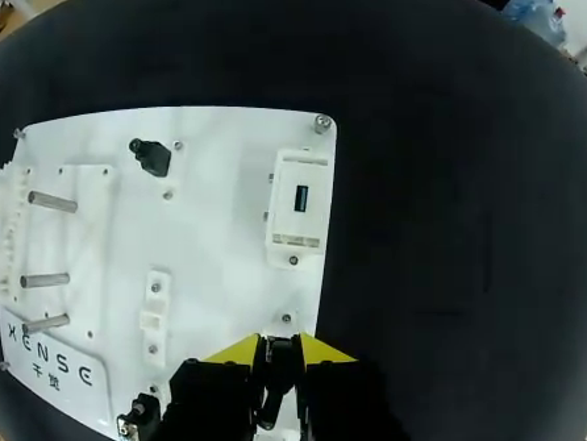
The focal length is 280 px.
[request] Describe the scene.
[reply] A white board with rounded corners lies on a black surface, with metal pegs, white blocks and small black parts mounted on it. A dark gripper with yellow pieces reaches in from the bottom. Some clear, bluish plastic is visible in the top right corner.
[request] How far is the point at column 300, row 198 from where the picture was taken? Round it.
[reply] 13 centimetres.
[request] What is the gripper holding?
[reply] It seems to have a small black object between its fingers, but what it is isn't clear.
[request] How far back is pixel column 481, row 165 relative to the point at column 152, row 157, as seen by the camera? Round it.
[reply] 3 centimetres.
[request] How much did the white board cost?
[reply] Can't tell from the photo.
